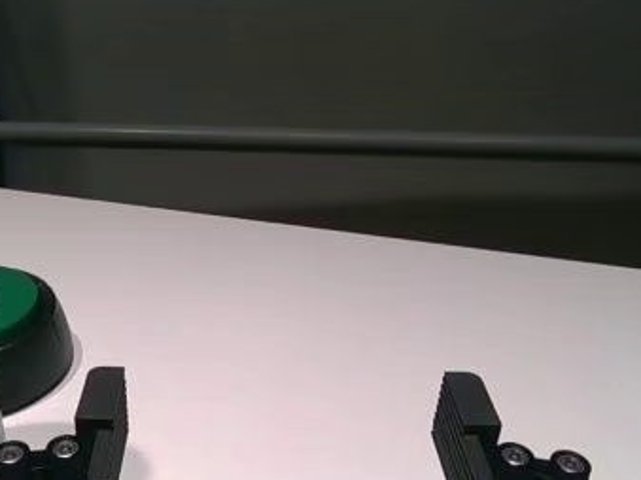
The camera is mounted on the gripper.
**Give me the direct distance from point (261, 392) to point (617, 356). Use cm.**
The distance is about 16.3 cm.

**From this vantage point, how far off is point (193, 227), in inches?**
Close to 17.4 in.

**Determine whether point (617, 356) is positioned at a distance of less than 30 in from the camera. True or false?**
True.

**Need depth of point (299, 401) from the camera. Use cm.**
About 30.2 cm from the camera.

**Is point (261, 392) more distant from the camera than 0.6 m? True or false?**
False.

